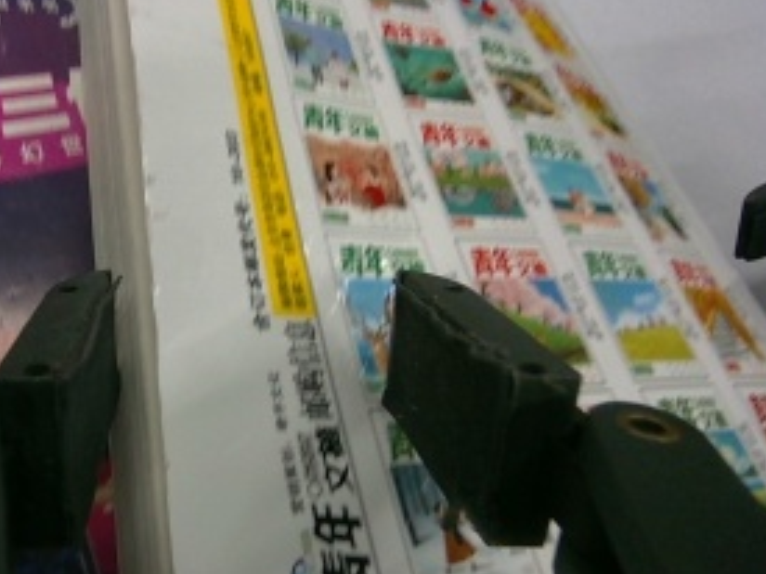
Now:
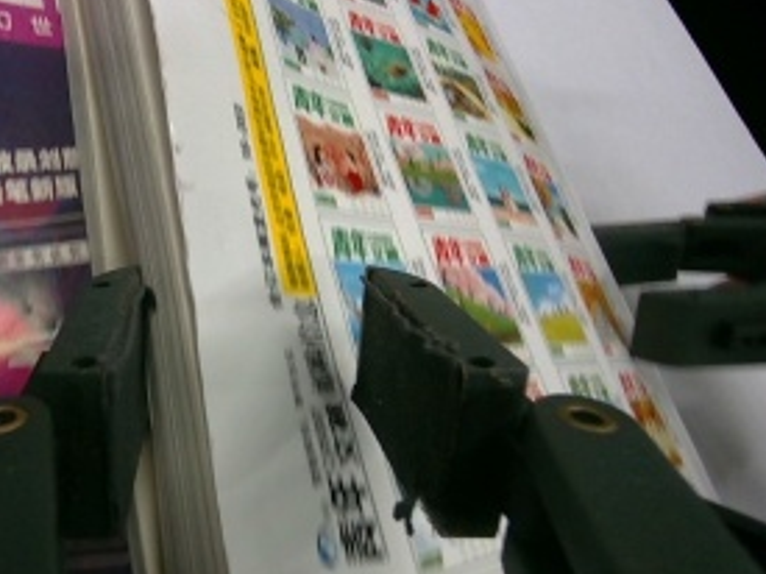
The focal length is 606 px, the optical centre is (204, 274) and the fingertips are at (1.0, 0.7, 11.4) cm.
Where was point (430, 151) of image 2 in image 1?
[475, 156]
